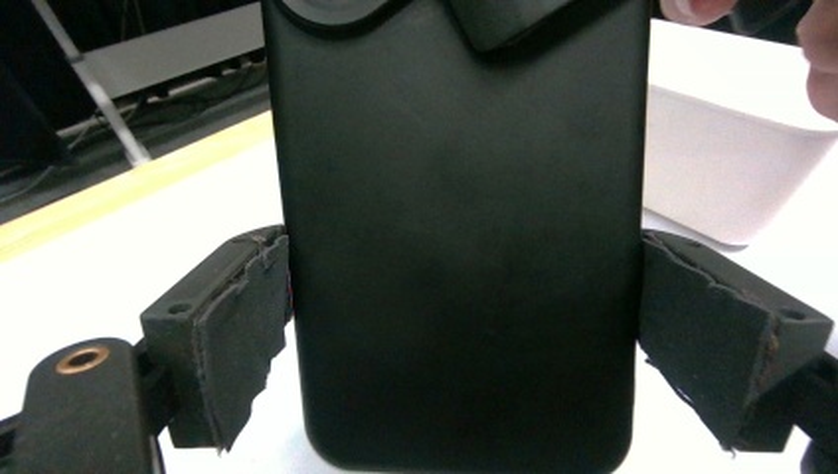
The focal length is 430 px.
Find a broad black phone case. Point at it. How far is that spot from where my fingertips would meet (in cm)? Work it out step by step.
Where the fingertips would meet: pixel (455, 266), depth ~ 11.4 cm
Broad black phone case: pixel (457, 125), depth ~ 8.2 cm
Forward = object depth - fingertip depth = 8.2 - 11.4 = -3.2 cm
Right of the fingertips ~ -0.2 cm
Down from the fingertips ~ -2.9 cm
Straight-line distance = sqrt(forward**2 + right**2 + down**2) = sqrt((-3.2)**2 + (-0.2)**2 + (-2.9)**2) = 4.3 cm
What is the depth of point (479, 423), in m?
0.091
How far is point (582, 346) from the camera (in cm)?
8.6
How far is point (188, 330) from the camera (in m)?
0.062
